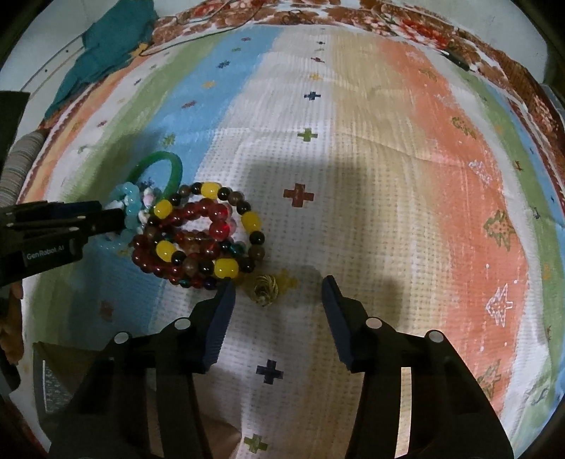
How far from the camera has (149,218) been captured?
0.136 meters

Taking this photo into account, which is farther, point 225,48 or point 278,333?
point 225,48

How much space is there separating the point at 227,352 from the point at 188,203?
4.13 inches

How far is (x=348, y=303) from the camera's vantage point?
0.089 meters

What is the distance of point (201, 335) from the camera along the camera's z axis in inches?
2.78

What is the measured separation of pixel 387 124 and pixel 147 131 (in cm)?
26.1

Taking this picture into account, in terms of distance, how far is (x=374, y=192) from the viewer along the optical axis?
0.469 feet

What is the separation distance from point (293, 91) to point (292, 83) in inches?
0.83

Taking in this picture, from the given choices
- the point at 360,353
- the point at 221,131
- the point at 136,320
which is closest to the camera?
the point at 360,353

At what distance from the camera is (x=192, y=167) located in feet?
0.549

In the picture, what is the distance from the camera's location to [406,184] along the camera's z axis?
14.4 centimetres

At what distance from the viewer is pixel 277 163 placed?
0.519 feet

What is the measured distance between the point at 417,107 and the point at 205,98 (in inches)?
9.80

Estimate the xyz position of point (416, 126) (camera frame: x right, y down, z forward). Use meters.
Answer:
(0.135, -0.104, 0.170)

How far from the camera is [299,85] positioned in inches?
7.94

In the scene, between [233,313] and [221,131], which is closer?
[233,313]

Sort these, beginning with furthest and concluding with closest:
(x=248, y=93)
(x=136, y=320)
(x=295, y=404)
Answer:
(x=248, y=93)
(x=136, y=320)
(x=295, y=404)

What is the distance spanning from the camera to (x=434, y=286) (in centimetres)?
11.6

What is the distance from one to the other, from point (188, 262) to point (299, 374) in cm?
9.2

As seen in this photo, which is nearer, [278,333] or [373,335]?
[373,335]

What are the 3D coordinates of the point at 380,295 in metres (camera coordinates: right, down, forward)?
(0.059, 0.039, 0.118)

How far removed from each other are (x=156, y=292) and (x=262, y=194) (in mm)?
104

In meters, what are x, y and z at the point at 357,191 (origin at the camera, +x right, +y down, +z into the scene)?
(0.053, -0.027, 0.144)
